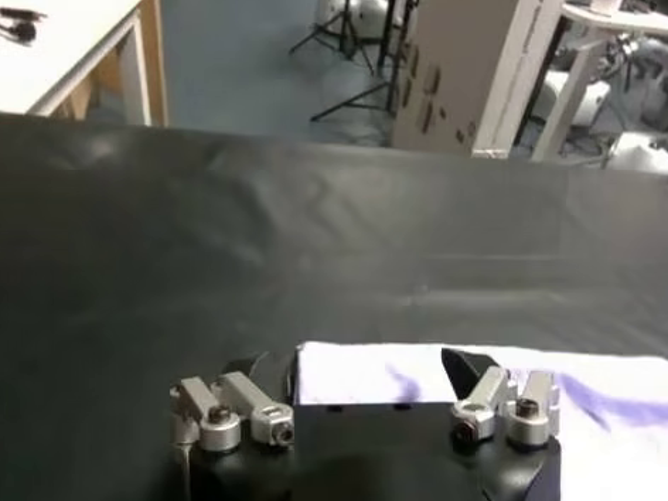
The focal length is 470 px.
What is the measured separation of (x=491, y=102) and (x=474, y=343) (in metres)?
1.037

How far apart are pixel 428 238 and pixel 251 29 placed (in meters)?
3.555

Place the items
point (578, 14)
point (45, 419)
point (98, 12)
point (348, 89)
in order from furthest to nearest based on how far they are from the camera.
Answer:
point (348, 89), point (578, 14), point (98, 12), point (45, 419)

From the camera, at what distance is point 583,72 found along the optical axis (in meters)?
1.323

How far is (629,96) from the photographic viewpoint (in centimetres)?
331.0

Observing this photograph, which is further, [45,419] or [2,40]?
[2,40]

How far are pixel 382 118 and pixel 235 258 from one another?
92.62 inches

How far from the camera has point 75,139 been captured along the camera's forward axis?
0.390m

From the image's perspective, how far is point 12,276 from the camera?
0.888 feet

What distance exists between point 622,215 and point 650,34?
39.90 inches

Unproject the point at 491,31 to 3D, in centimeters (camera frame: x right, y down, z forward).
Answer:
(39.0, -53.9, 113.6)

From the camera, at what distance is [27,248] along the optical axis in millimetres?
290

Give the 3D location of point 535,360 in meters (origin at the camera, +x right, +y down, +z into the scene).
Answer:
(0.119, 0.064, 0.270)

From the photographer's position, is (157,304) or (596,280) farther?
(596,280)

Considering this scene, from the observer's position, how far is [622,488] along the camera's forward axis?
0.714 feet

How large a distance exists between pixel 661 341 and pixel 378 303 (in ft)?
0.619

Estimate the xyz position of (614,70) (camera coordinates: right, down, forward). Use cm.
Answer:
(115.2, -73.8, 187.0)

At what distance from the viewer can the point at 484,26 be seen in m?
1.168

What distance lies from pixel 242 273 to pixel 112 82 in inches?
79.47

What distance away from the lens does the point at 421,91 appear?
1649mm

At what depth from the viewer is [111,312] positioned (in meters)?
0.261

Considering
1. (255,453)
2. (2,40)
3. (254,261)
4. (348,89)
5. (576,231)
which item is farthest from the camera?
(348,89)

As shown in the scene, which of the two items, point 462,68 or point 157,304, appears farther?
point 462,68
